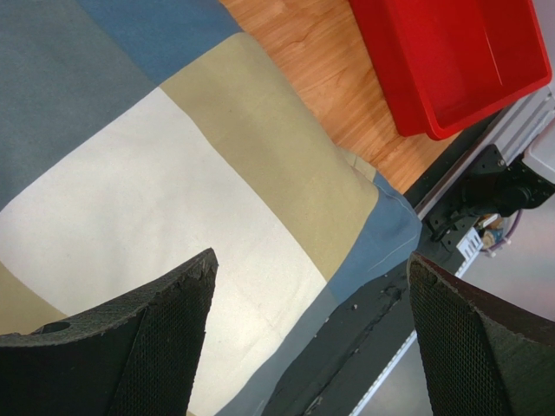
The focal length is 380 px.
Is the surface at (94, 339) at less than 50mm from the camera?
no
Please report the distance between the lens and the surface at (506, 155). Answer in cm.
61.3cm
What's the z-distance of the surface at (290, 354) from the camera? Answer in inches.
12.3in
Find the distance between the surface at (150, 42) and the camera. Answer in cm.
25.2cm
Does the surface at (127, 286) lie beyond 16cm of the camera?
yes
